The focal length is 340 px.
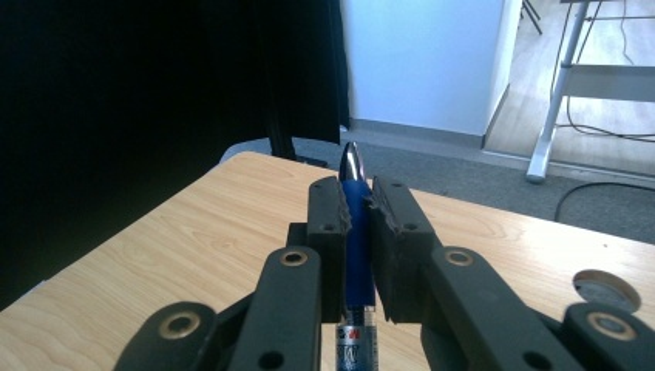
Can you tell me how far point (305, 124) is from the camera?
1.557 m

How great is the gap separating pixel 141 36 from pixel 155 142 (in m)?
0.332

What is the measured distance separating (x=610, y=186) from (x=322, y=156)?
1.313 m

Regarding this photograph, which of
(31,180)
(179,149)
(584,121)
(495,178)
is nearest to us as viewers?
(31,180)

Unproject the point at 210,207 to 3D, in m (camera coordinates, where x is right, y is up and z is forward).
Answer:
(-0.172, -0.034, 0.497)

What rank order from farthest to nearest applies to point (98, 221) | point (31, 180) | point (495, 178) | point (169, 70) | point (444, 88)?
point (444, 88) > point (495, 178) > point (169, 70) > point (98, 221) > point (31, 180)

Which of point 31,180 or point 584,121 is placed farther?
point 584,121

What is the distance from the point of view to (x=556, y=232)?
37.8cm

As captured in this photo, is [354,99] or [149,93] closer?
[149,93]

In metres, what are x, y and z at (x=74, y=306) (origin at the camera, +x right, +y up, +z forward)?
(-0.281, -0.136, 0.371)

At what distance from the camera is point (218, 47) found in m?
1.267

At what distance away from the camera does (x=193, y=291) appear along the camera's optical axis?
0.369m

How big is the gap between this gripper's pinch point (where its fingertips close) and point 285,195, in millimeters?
396

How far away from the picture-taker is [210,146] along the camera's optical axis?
1.336 m

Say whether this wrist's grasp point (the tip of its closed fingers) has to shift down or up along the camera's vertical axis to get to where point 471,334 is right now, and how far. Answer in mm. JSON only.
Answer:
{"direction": "down", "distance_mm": 17}

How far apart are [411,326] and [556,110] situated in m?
1.689

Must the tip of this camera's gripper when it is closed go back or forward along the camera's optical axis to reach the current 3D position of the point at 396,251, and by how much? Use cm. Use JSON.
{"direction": "back", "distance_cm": 3.7}

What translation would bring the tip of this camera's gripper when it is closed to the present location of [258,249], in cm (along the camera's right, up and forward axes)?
(-9.2, -7.3, 30.0)

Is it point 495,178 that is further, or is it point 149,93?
point 495,178

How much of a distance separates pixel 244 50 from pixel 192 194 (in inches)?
39.69

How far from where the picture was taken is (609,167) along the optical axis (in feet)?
4.891

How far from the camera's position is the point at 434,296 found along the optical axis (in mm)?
67

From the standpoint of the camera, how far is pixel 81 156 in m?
0.948

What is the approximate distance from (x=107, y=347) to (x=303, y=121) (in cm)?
130.9

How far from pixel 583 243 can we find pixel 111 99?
114.8 cm

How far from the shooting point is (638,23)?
248.8 cm

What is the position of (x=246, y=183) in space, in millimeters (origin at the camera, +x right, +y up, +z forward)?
(-130, 3, 543)
